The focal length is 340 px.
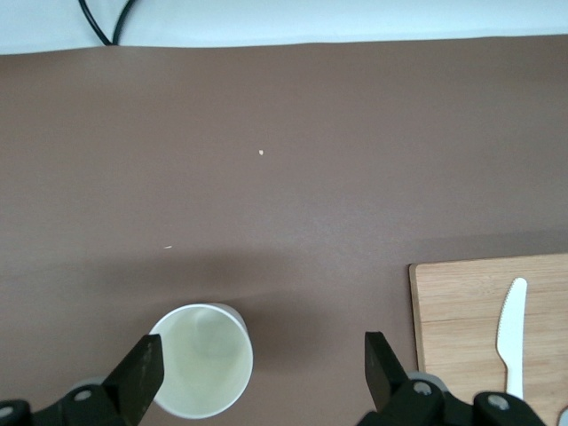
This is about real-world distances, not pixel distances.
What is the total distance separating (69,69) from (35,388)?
303 millimetres

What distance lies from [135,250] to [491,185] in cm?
35.6

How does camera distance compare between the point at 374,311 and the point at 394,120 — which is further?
the point at 394,120

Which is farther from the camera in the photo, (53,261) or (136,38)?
(136,38)

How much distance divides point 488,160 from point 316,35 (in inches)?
8.70

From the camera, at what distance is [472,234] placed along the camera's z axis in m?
0.338

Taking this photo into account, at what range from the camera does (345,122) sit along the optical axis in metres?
0.347

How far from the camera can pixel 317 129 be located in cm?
34.5

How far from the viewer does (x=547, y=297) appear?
0.318 meters

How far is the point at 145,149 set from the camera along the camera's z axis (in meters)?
0.335

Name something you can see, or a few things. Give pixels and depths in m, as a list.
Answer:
- white plastic knife [513,334]: 0.311 m

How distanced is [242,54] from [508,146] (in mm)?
289

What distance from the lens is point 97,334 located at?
1.023ft

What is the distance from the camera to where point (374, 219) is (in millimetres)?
336

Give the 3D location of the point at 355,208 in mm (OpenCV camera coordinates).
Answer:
(68, -6, 336)

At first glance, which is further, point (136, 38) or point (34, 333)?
point (136, 38)

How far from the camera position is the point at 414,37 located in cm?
36.6

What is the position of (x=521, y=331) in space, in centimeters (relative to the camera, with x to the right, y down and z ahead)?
(21.6, 10.7, 31.2)
